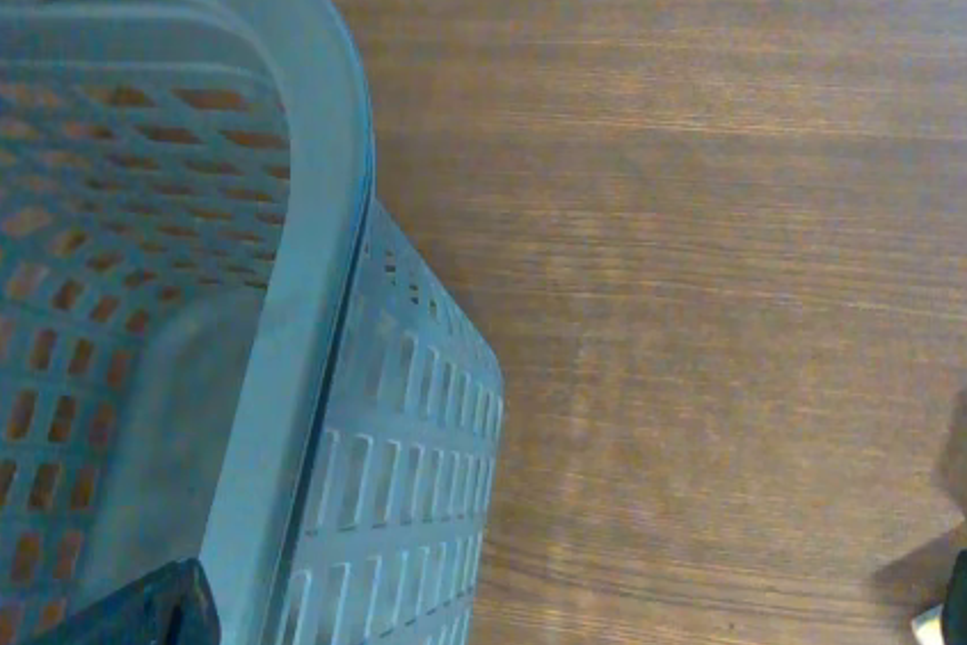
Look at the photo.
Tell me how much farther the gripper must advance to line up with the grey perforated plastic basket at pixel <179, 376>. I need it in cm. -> The forward offset of the grey perforated plastic basket at pixel <179, 376> from the gripper's fingertips along the gripper's axis is 32.2 cm.
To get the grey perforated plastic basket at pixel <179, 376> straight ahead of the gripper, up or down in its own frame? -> In the gripper's frame, pointing straight at the grey perforated plastic basket at pixel <179, 376> requires the gripper to move down.
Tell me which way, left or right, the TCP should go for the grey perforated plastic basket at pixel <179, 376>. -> The grey perforated plastic basket at pixel <179, 376> is positioned to the gripper's left.
